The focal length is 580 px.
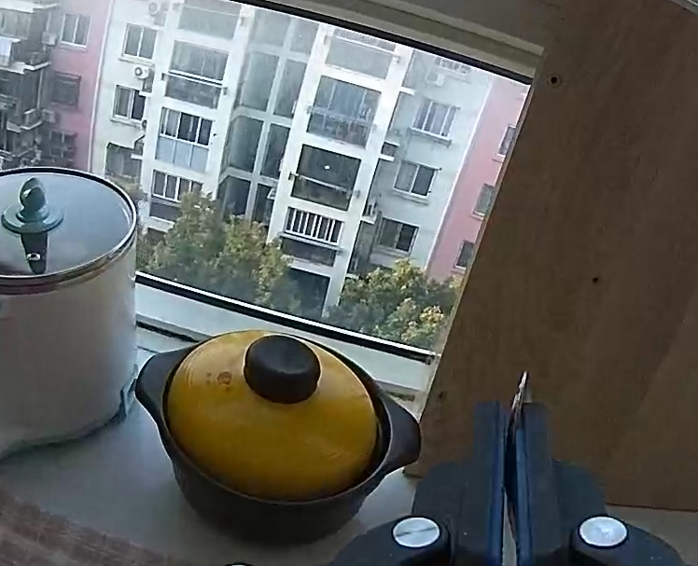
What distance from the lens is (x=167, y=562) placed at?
1.133ft

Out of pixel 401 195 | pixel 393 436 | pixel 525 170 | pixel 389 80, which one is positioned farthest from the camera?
pixel 401 195

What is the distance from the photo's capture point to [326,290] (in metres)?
0.561

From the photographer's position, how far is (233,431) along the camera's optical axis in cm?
34.8

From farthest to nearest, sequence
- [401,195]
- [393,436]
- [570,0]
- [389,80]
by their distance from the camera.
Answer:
[401,195], [389,80], [393,436], [570,0]

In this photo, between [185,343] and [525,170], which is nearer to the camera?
[525,170]

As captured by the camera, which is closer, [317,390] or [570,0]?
[570,0]

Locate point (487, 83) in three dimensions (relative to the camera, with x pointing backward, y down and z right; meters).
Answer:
(-0.440, -0.164, 0.108)

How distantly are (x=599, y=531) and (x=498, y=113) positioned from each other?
42.9 centimetres

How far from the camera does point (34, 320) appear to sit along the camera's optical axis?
33.4 cm

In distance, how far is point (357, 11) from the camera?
15.21 inches

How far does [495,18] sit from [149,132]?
0.325m

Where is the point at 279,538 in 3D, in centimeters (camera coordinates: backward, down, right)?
(-36.9, 17.3, -5.6)

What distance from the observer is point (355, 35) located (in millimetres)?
437

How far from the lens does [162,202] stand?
537mm

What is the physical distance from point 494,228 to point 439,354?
0.342 ft

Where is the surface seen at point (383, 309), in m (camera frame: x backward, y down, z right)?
(-0.562, 0.025, 0.034)

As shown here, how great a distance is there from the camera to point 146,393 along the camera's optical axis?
37.3 cm

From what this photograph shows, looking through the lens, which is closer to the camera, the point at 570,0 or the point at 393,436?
the point at 570,0

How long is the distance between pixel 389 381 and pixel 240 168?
0.789 feet

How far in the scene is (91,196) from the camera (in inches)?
16.87

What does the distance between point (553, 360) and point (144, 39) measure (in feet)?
1.450

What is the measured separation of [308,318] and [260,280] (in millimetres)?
61
